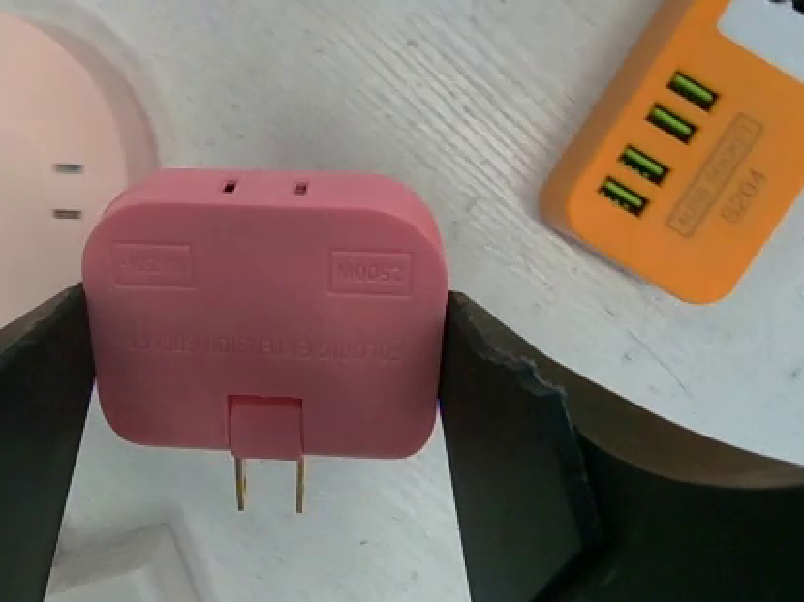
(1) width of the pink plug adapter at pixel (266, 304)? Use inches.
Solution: About 2.5 in across.
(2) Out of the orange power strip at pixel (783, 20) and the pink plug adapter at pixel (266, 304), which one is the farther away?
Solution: That would be the orange power strip.
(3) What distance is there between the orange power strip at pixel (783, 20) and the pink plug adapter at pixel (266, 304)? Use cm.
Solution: It comes to 15.1 cm.
